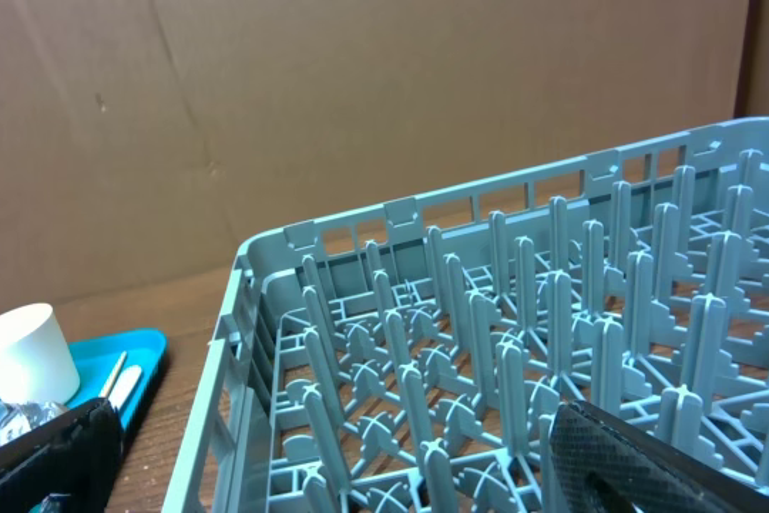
Question: Check the distance from my fingertips to the cup @ (22, 361). Tell me briefly.
Answer: Around 41.1 cm, I'd say.

